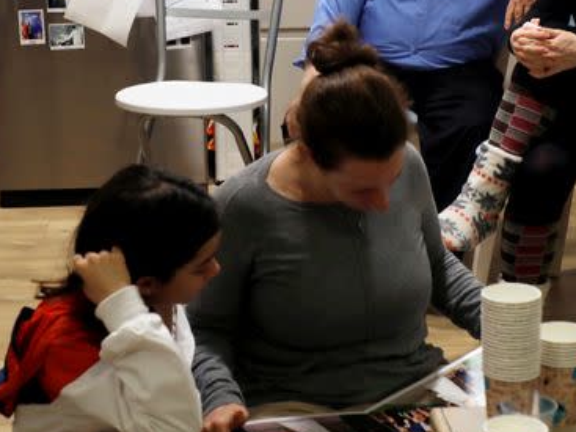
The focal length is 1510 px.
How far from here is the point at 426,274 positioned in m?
2.26

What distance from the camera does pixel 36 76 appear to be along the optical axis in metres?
4.57

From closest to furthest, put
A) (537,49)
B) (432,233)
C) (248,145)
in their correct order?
(432,233) → (537,49) → (248,145)

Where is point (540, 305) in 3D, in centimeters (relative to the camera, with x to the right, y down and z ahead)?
(29, 10, 176)

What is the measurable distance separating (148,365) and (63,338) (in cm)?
14

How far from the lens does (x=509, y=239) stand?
130 inches

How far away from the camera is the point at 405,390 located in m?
2.05

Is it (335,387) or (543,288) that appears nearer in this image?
(335,387)

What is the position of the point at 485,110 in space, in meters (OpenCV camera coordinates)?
(0.47, -0.25, 3.57)

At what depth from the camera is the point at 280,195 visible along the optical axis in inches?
85.0

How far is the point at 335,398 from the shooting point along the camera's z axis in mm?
2194

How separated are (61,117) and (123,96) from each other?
716mm

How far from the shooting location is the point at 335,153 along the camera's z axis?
6.81 ft

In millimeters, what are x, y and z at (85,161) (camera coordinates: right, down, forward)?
(-620, -168, 4625)

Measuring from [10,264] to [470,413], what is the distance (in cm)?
244

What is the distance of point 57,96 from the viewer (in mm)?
4583

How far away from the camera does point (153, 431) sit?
1.88 m

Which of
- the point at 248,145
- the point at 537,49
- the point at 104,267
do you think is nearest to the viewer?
the point at 104,267

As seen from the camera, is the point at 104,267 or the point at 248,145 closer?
the point at 104,267

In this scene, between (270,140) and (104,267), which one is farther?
(270,140)

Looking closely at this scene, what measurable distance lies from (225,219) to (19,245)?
2.21 metres

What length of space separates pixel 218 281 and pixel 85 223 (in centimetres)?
26

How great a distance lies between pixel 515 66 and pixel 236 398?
1.50m
